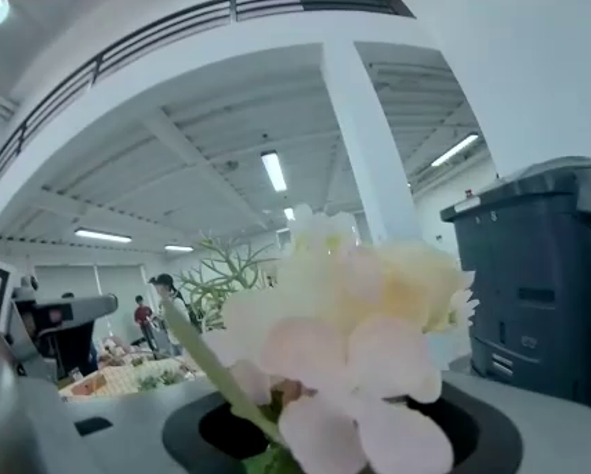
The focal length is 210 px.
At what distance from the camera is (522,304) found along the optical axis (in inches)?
14.77

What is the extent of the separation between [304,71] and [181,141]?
140.4 centimetres

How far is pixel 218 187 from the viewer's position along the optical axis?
331.1 cm

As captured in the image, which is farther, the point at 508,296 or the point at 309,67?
the point at 309,67

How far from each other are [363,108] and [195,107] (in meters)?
1.614

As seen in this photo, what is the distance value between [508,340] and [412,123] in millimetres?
3243

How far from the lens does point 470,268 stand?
633 mm

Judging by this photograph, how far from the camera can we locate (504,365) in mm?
421

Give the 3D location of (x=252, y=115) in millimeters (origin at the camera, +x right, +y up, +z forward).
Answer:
(-500, 1307, 2161)

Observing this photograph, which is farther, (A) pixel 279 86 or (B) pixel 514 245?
(A) pixel 279 86

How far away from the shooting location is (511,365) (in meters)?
0.389

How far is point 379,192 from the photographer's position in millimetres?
1022

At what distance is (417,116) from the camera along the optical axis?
98.96 inches

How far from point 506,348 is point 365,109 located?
1350 mm

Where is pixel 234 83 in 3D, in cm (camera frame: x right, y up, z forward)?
(-58.6, 135.6, 168.7)

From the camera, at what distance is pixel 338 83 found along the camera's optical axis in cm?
113.0

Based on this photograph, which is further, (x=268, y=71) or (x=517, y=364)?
(x=268, y=71)

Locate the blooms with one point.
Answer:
(355, 335)
